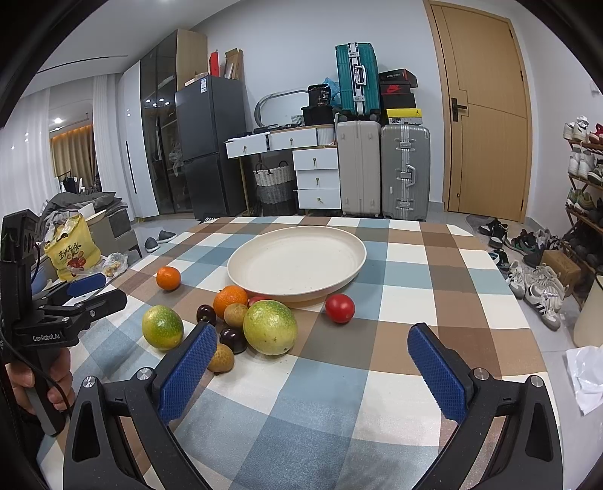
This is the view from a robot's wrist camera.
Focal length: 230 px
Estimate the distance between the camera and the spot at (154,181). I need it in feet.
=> 8.6 feet.
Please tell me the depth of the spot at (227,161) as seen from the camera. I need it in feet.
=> 6.8 feet.
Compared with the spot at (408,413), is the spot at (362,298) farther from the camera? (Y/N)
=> Y.
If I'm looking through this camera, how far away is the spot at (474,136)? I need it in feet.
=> 5.4 feet.
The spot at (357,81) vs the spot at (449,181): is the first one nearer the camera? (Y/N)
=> Y.
